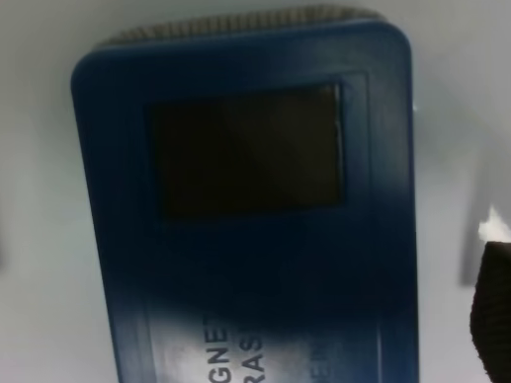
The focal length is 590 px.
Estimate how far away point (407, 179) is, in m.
0.096
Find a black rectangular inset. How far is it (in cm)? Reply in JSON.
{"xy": [243, 148], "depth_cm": 9.5}
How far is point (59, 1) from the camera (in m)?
0.110
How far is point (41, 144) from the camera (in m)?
0.116
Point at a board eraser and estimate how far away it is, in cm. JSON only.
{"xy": [249, 202], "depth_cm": 9.7}
